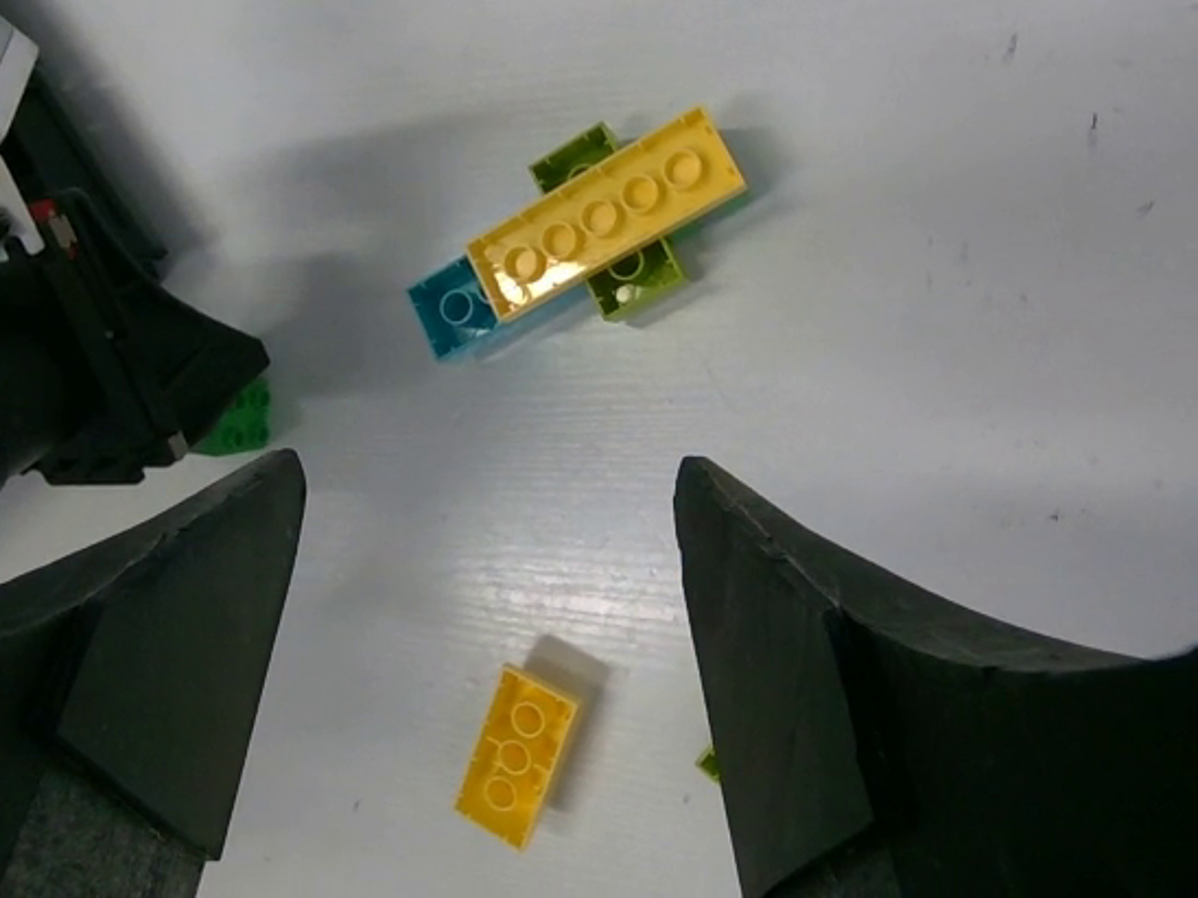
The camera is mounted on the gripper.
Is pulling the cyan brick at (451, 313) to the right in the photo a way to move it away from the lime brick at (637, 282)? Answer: no
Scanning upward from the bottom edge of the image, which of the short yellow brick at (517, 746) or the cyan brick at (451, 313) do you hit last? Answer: the cyan brick
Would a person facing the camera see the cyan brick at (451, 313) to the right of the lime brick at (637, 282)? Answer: yes
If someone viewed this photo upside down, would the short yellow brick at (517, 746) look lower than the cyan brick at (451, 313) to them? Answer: no
